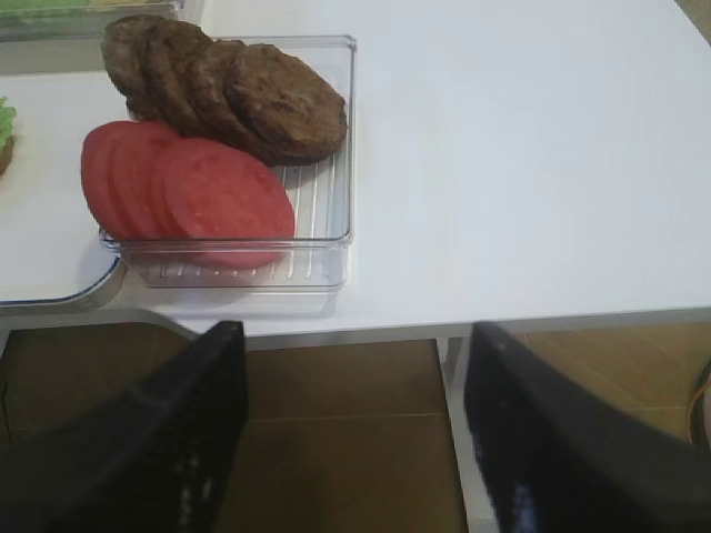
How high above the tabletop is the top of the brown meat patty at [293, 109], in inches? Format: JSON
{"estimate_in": 2.5}
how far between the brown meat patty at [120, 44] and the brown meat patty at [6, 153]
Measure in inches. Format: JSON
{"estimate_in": 5.1}
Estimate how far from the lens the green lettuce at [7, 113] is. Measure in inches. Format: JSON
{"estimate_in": 15.2}
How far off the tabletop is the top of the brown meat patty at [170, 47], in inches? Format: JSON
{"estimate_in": 3.3}
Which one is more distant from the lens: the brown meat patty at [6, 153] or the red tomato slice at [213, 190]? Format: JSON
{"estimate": "brown meat patty"}
